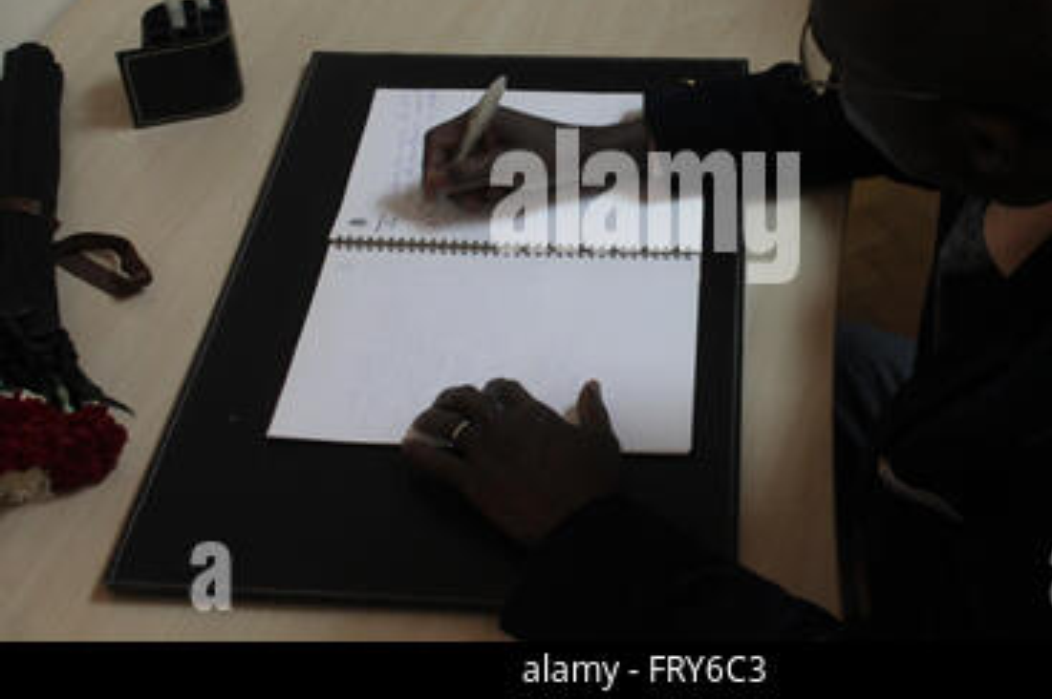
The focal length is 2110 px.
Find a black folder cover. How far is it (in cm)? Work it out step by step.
Pixel: (354, 482)
Edge pixels: (124, 591), (743, 70)
Size in the image = sqrt((743 - 124)^2 + (591 - 70)^2) = 809 px
Real size ≈ 54.8 cm
Distance = focal length * real size / size in the image = 2110 * 54.8 / 809 = 142.9 cm
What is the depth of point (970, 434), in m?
1.296
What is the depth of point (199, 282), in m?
1.582
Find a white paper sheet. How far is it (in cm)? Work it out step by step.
Pixel: (488, 339)
Edge pixels: (299, 350), (695, 333)
Size in the image = sqrt((695 - 299)^2 + (350 - 333)^2) = 396 px
Real size ≈ 28.6 cm
Distance = focal length * real size / size in the image = 2110 * 28.6 / 396 = 152.4 cm
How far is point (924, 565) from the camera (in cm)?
139.0
